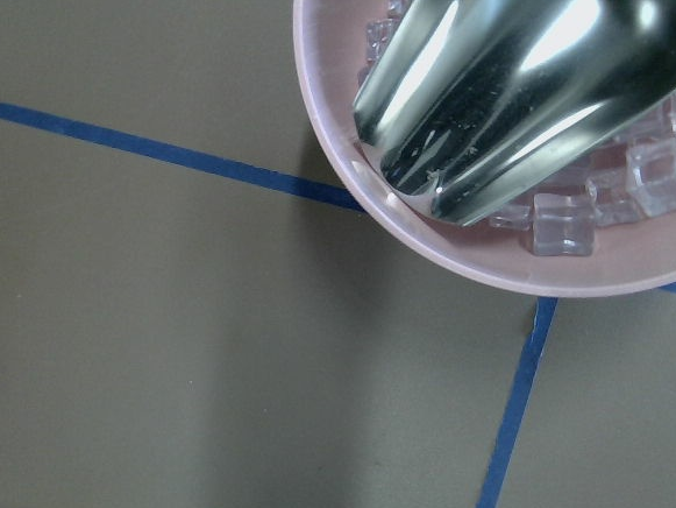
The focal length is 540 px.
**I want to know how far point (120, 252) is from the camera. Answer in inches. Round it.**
12

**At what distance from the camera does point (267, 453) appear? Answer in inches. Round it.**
12

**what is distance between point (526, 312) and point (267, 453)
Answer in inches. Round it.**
7

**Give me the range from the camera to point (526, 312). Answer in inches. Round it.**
11

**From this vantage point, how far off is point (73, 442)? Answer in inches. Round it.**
13

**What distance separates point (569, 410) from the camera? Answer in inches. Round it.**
11

